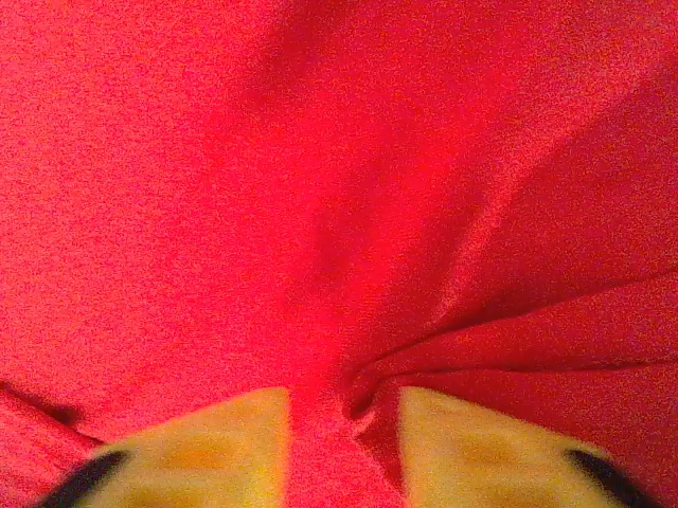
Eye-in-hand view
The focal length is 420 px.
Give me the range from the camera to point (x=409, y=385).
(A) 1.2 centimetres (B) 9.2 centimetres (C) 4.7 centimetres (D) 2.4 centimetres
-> (B) 9.2 centimetres
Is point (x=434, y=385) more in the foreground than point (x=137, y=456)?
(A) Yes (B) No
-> (B) No
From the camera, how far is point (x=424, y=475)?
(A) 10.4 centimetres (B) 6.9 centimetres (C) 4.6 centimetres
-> (B) 6.9 centimetres
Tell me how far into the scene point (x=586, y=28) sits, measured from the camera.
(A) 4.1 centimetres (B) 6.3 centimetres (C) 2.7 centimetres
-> (B) 6.3 centimetres
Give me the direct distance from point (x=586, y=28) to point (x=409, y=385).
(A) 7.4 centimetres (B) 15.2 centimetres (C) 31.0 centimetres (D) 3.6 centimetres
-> (A) 7.4 centimetres
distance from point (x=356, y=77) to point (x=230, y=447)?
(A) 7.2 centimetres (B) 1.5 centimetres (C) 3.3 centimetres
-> (A) 7.2 centimetres
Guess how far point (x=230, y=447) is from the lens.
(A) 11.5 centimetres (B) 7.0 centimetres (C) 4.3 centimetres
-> (B) 7.0 centimetres
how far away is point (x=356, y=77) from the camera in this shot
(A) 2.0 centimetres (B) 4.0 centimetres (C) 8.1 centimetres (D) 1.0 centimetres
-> (C) 8.1 centimetres
